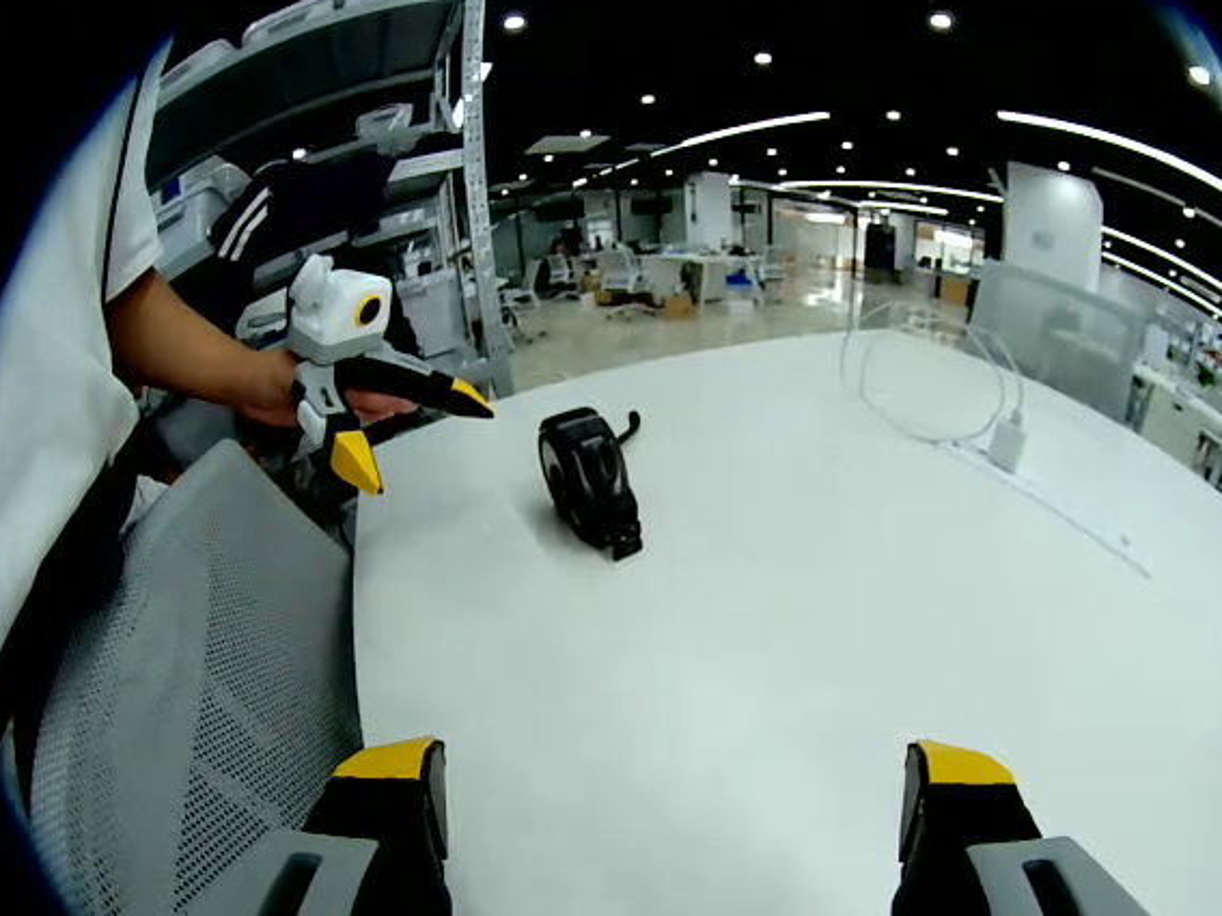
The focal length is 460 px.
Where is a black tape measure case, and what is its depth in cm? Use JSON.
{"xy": [580, 451], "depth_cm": 29.4}
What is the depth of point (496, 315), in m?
0.93
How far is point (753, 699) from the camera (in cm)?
21.6
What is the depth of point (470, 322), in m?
1.09
